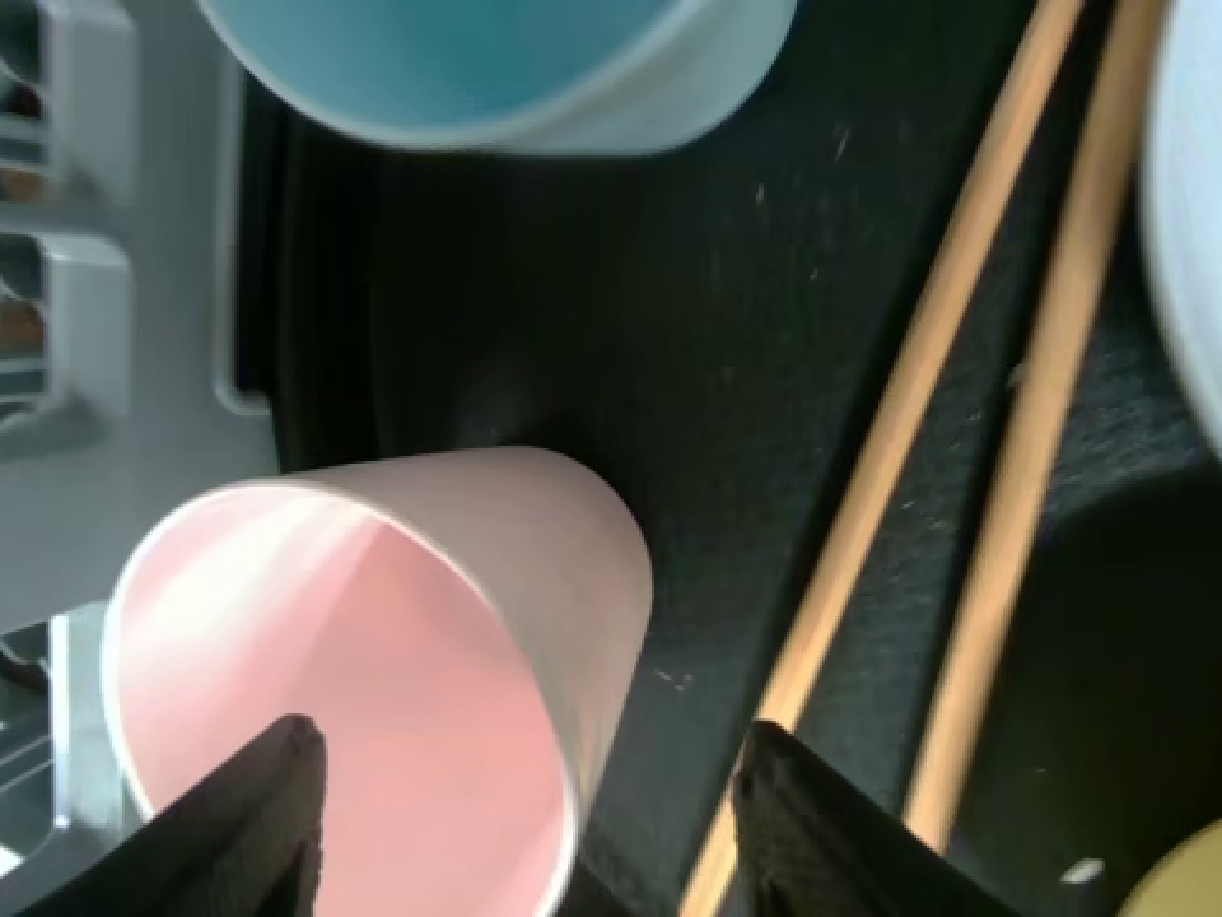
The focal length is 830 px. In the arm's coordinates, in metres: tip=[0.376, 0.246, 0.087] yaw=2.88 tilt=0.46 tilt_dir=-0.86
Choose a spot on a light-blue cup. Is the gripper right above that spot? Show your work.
Light-blue cup: at (609, 77)
Spot straight below the gripper: (562, 710)
Gap right in the picture ≈ 0.008 m
Gap up in the picture ≈ 0.075 m
Picture right, in the arm's axes = (cos(yaw), sin(yaw)) = (cos(2.88), sin(2.88)) = (-0.966, 0.259)
Picture up, in the arm's axes = (-sin(yaw), cos(yaw)) = (-0.259, -0.966)
Move = gap right · picture right + gap up · picture up = 0.008 · (-0.966, 0.259) + 0.075 · (-0.259, -0.966) = (-0.027, -0.070) m
Goal = tip + move = (0.376, 0.246) + (-0.027, -0.070) = (0.349, 0.176) m
Length of the move = √((-0.027)² + (-0.070)²) = 0.075 m
Lined up (within 0.02 m)? 0.075 ≥ 0.02, so no
